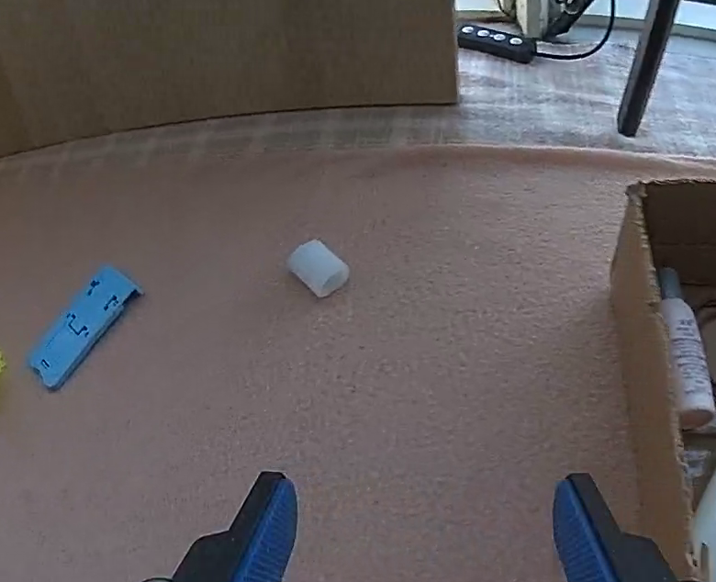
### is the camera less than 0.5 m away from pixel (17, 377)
Yes.

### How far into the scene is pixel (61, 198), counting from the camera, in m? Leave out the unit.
0.396

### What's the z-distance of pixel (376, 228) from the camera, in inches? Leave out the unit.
12.0

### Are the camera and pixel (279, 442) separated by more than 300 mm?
No.

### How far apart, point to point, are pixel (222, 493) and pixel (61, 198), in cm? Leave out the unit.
28.8

